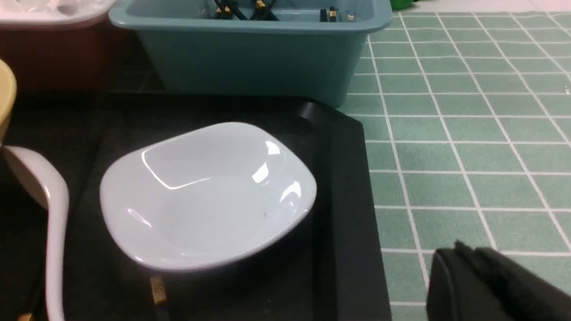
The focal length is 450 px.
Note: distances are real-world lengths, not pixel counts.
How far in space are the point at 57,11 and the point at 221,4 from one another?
26.1 cm

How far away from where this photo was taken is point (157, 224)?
11.71 inches

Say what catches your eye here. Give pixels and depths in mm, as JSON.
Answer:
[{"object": "table", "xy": [494, 176], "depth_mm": 334}, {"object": "plate", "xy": [206, 196], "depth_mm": 320}, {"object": "chopstick", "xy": [158, 295], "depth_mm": 258}]

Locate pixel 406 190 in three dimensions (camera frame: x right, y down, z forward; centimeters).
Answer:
(8.9, 2.2, 32.8)

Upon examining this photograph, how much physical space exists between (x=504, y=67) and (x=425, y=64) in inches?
3.19

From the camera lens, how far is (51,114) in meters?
0.42

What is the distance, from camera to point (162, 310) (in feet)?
0.83

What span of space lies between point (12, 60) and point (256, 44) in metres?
0.22

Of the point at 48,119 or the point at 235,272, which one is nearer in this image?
the point at 235,272

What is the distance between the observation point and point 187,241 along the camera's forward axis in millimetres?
288

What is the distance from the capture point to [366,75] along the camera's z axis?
1.539 ft

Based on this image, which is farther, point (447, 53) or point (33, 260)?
point (447, 53)

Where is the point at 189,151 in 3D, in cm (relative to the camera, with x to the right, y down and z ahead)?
(-7.0, -0.6, 33.0)

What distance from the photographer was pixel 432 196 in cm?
32.1

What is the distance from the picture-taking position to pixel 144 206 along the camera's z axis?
30.3cm

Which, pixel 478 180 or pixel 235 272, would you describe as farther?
pixel 478 180

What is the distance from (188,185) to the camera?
1.068 feet

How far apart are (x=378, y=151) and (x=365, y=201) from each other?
0.10 meters
